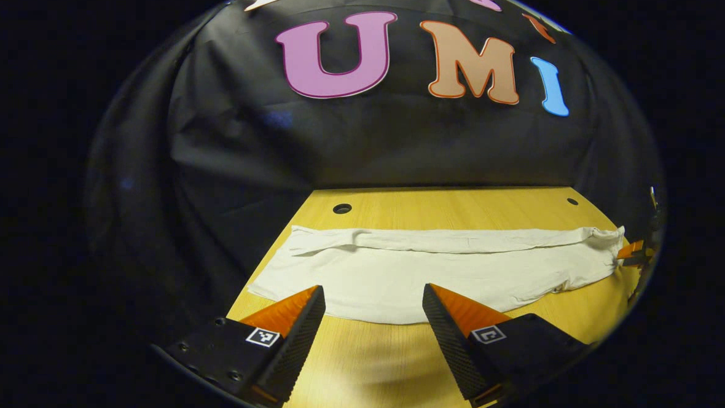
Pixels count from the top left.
Q1. Who's farther from the camera here, the spot at pixel x=283, y=289 or the spot at pixel x=418, y=85? Use a full sentence.
A1. For the spot at pixel x=283, y=289 versus the spot at pixel x=418, y=85, the deeper object is the spot at pixel x=418, y=85.

Q2. Along the viewing direction, how far away is the spot at pixel x=458, y=319 (metres)? Use a full sentence.
A2. Relative to the camera, the spot at pixel x=458, y=319 sits at a depth of 0.084 m.

Q3. How far does the spot at pixel x=231, y=250 lie from the point of view of this shot (metres)? Use a full sentence.
A3. Seen from the camera, the spot at pixel x=231, y=250 lies at a depth of 0.577 m.

